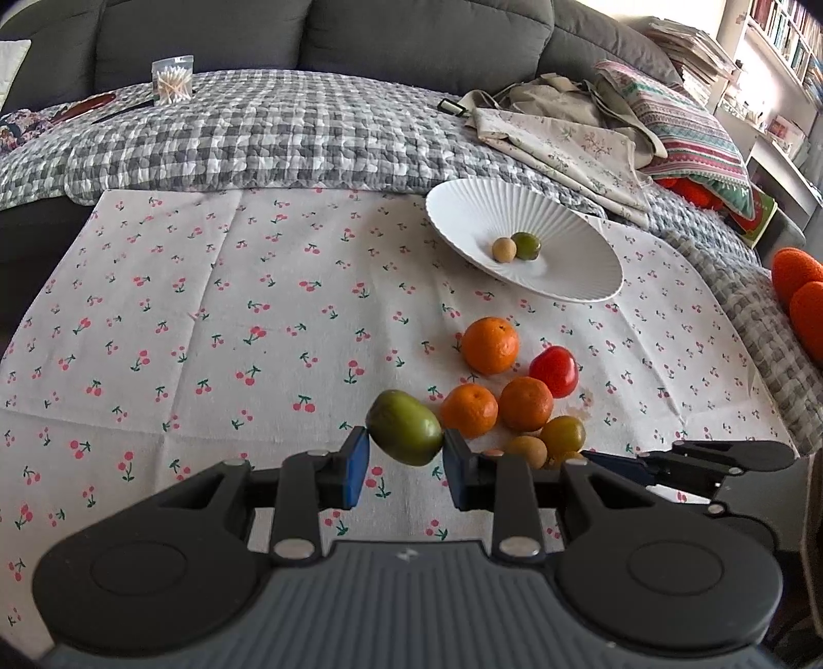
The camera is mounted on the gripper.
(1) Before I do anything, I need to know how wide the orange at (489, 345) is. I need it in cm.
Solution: About 4.2 centimeters.
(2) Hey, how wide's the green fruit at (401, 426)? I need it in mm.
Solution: Close to 32 millimeters.
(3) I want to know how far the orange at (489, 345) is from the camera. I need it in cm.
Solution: I'd say 26.1 centimeters.
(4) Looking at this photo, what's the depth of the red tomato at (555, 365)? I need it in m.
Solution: Estimated at 0.264 meters.
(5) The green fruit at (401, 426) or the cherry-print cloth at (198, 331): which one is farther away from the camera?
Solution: The cherry-print cloth.
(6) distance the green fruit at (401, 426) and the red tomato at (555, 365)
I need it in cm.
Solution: ~16.4 centimeters
